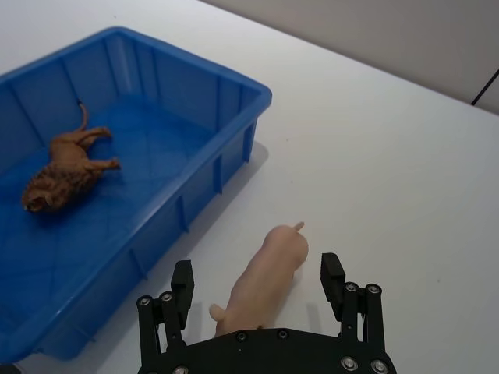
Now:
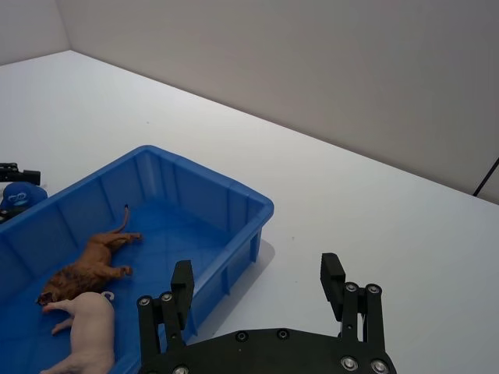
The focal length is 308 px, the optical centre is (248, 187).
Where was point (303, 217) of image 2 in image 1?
[297, 120]
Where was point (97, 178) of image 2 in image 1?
[59, 60]
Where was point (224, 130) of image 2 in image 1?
[206, 28]
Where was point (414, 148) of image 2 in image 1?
[415, 51]
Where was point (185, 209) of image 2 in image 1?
[166, 108]
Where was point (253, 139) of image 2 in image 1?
[239, 38]
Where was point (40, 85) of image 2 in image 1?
out of view
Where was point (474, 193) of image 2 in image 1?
[473, 102]
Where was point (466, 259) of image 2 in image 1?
[461, 162]
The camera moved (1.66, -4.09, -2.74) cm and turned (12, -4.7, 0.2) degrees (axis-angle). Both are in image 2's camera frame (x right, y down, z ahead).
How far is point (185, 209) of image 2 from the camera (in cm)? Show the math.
Match in image 1: (166, 108)
Lens distortion: small
Without the rotation = (166, 108) rotated by (-12, 4.7, -0.2) degrees = (194, 175)
Shift in y = 175 - 209 = -34 px
Pixels from centre = 175 - 187 = -12 px
Depth = (focal length × move down - pixels from centre × move ahead) / shift = (308 × (-4.09) - (-12) × (-2.74)) / (-34) = (-1259.72 - 32.88) / (-34) = -1292.6 / (-34) = 38.0 cm
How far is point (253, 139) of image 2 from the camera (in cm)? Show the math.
Match in image 1: (239, 38)
Lens distortion: small
Without the rotation = (239, 38) rotated by (-12, 4.7, -0.2) degrees = (264, 111)
Shift in y = 111 - 139 = -28 px
Pixels from centre = 111 - 187 = -76 px
Depth = (focal length × move down - pixels from centre × move ahead) / shift = (308 × (-4.09) - (-76) × (-2.74)) / (-28) = (-1259.72 - 208.24) / (-28) = -1467.96 / (-28) = 52.4 cm
